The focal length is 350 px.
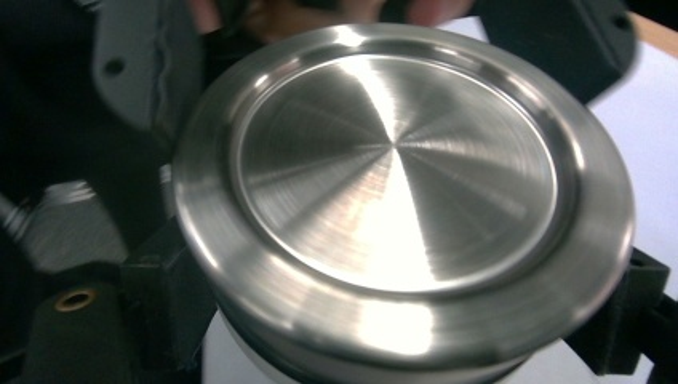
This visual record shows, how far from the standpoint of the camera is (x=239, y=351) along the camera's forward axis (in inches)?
7.96

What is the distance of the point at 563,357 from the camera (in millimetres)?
188

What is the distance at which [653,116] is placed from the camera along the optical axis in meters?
0.33

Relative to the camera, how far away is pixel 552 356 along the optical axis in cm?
18.9

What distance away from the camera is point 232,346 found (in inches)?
8.04

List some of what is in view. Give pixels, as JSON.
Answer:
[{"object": "lid", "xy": [400, 175]}]

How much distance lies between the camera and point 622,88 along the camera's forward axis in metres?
0.36

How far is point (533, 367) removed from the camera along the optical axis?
185 millimetres
